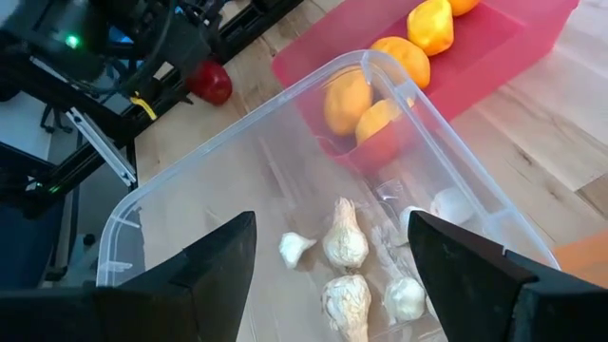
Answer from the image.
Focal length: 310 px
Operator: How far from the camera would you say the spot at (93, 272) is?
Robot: That's 1598 mm.
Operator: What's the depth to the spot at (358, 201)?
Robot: About 322 mm from the camera.
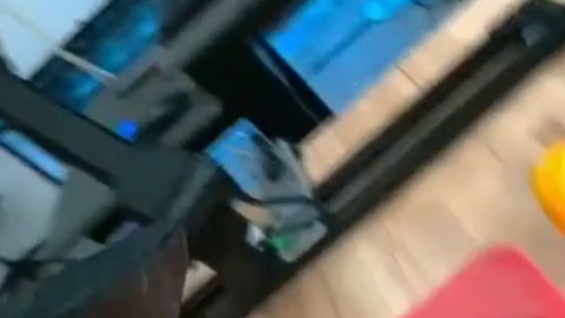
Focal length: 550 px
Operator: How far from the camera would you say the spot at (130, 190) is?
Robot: That's 448 mm.
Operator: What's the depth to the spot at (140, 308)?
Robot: About 88 mm from the camera.
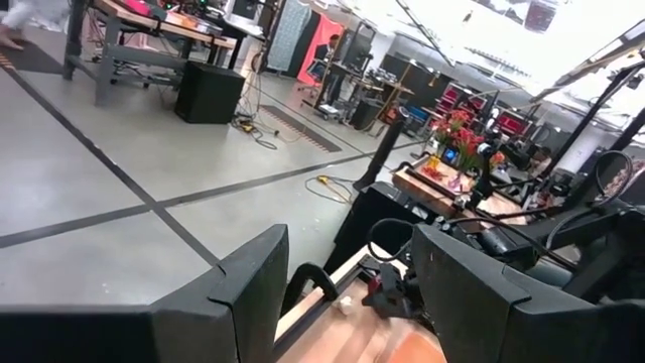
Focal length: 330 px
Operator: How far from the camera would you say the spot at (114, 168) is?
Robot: That's 2156 mm.
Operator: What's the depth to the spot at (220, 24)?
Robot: About 3508 mm from the camera.
